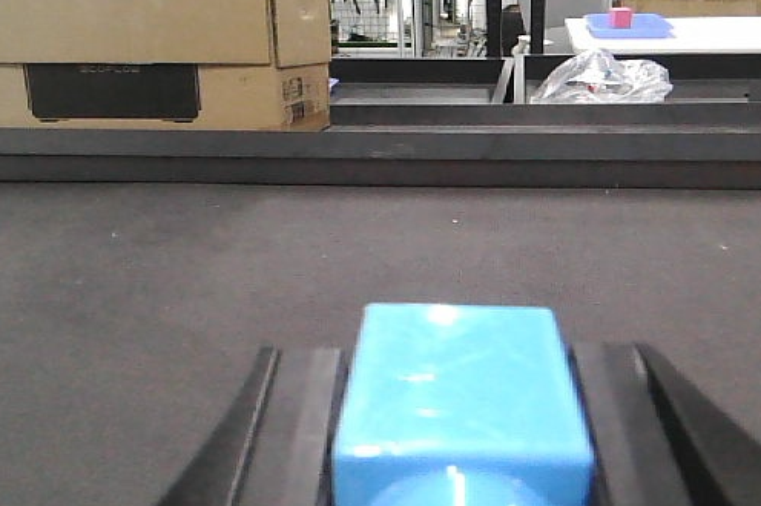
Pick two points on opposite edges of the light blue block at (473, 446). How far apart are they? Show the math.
Real size ≈ 2.9 cm
Opposite edges: (333, 446), (594, 446)
Apparent size = 594 − 333 = 261 px
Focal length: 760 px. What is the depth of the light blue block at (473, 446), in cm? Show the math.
Depth = focal length × real size ÷ apparent size = 760 × 2.9 ÷ 261 = 8.4 cm
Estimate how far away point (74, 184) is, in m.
1.038
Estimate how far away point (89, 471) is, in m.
0.525
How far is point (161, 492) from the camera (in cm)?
50.3
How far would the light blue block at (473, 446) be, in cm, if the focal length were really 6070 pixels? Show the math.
Depth = focal length × real size ÷ apparent size = 6070 × 2.9 ÷ 261 = 67.4 cm
